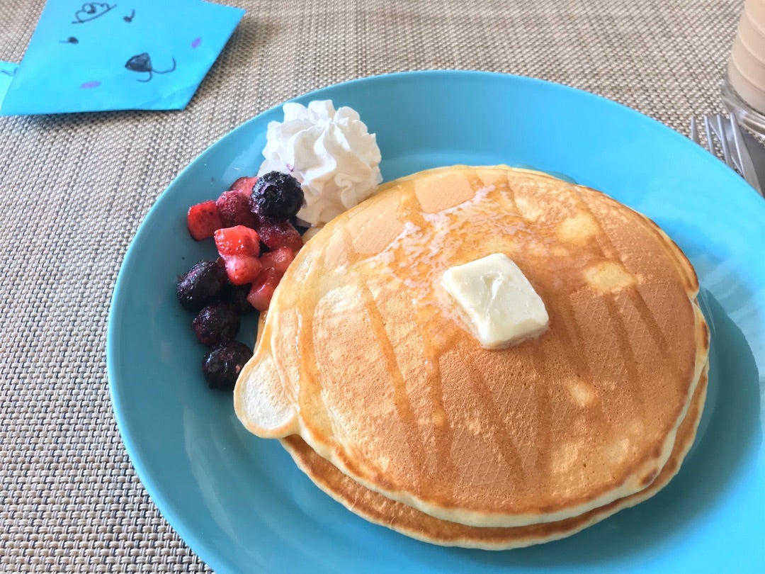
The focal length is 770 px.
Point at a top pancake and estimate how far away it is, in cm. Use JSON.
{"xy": [460, 392], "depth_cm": 21.5}
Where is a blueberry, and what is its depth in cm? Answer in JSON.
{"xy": [277, 196], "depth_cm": 25.2}
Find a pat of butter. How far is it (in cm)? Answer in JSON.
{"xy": [496, 300], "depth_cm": 21.8}
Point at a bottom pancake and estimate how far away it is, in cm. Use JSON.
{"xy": [477, 533], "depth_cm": 20.9}
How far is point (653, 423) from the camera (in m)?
0.21
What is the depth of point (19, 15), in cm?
38.4
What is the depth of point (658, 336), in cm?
22.5
